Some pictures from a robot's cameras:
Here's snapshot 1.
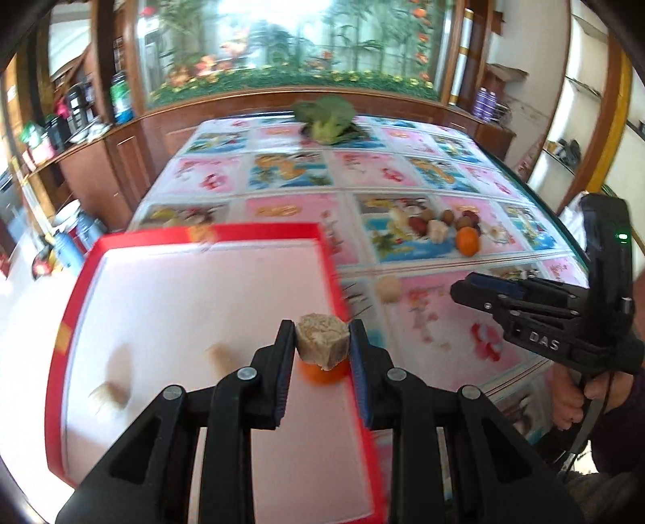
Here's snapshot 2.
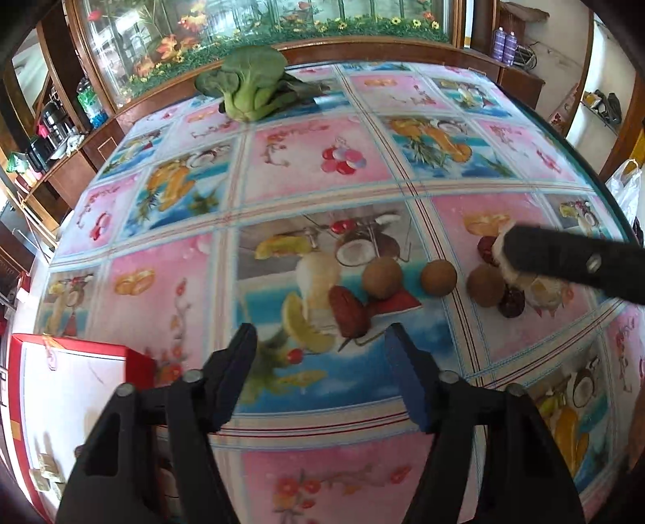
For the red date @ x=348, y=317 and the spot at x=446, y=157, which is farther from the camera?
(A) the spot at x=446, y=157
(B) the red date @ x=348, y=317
(A)
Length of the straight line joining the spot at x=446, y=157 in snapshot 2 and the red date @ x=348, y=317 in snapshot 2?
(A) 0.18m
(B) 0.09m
(A)
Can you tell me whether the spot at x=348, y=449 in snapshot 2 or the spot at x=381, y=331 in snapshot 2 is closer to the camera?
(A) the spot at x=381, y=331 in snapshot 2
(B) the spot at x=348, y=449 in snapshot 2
(B)
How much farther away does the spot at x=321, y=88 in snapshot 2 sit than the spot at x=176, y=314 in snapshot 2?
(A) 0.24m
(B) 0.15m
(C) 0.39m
(B)
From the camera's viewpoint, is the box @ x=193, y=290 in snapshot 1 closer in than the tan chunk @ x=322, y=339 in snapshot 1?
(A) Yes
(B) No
(B)
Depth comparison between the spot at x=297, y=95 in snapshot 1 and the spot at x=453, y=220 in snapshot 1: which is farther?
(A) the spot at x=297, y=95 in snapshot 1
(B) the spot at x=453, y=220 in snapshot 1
(A)
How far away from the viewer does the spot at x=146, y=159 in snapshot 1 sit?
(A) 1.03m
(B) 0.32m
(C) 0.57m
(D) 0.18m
(A)
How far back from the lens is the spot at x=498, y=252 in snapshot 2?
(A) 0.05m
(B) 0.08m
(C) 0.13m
(B)
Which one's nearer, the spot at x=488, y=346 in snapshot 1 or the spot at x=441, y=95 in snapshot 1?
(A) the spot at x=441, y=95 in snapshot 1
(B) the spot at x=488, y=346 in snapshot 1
(B)
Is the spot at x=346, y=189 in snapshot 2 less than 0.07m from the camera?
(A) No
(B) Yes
(A)
